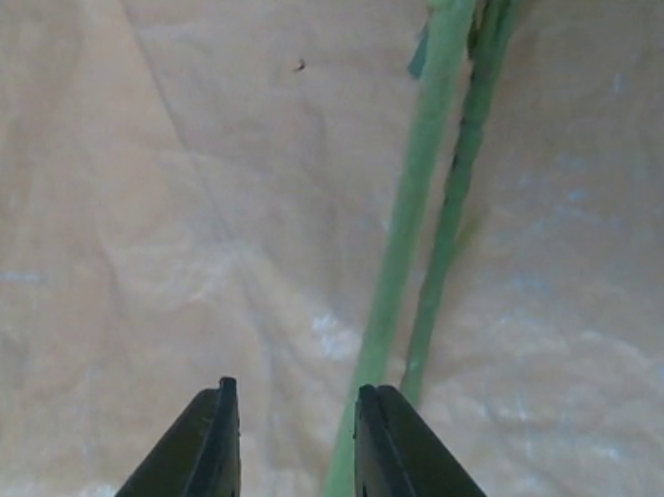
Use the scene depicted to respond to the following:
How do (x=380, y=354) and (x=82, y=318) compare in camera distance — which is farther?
(x=82, y=318)

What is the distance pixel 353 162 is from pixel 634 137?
0.214ft

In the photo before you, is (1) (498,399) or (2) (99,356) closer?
(1) (498,399)

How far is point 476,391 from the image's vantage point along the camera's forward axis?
15.5cm

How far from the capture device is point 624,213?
149 millimetres

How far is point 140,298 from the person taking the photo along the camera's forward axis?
0.181 metres

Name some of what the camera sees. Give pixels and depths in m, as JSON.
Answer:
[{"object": "green stem", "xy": [426, 160], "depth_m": 0.160}]

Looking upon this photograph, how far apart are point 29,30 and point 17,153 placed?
0.041 meters

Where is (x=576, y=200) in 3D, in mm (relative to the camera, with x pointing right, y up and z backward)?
(55, 11, -152)

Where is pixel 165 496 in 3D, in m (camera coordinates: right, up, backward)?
(-0.016, -0.024, -0.063)

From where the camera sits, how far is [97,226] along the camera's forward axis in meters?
0.187

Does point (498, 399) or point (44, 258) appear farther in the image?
point (44, 258)

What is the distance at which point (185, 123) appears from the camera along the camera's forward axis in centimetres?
18.3

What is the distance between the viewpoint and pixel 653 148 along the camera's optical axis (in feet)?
0.488

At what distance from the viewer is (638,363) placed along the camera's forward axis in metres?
0.147

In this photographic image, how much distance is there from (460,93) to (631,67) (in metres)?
0.038

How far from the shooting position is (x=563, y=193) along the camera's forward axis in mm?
153

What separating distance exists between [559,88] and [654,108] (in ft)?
0.067
